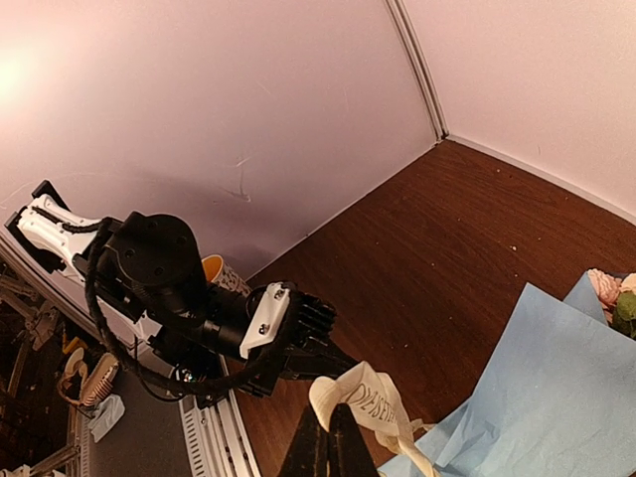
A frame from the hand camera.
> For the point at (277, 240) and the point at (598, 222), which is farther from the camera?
the point at (277, 240)
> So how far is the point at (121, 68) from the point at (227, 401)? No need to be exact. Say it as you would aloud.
sixty-four centimetres
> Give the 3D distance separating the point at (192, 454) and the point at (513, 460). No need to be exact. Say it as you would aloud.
fifty centimetres
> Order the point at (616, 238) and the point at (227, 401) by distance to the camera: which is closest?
the point at (616, 238)
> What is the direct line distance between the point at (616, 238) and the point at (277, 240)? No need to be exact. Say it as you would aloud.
seventy centimetres
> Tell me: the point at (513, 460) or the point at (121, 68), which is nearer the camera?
the point at (513, 460)
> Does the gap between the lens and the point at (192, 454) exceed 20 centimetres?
yep
